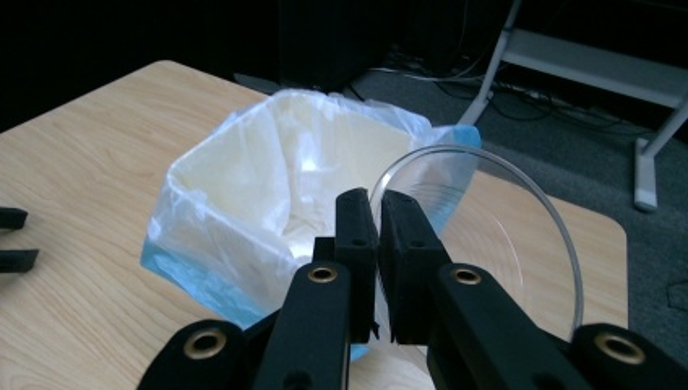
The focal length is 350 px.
which one closer to camera, the surface at (169, 132) or the surface at (203, 65)?
Answer: the surface at (169, 132)
At what distance from the camera does the surface at (515, 83) appear, in meters?
Answer: 1.94 metres
Can you tell how far the surface at (255, 86) is from the camera, in meters?
Answer: 1.65 metres
Between the surface at (515, 83) and the surface at (169, 132), how far is it, in meters?
Answer: 1.94 metres
hey which is further back, the surface at (20, 59) or the surface at (552, 38)
Answer: the surface at (552, 38)
Estimate depth: the surface at (286, 69). In meters, please.
Answer: 1.61 metres
What's the straight distance from the surface at (286, 69) over to the surface at (552, 38), in meters?
Answer: 1.27 metres
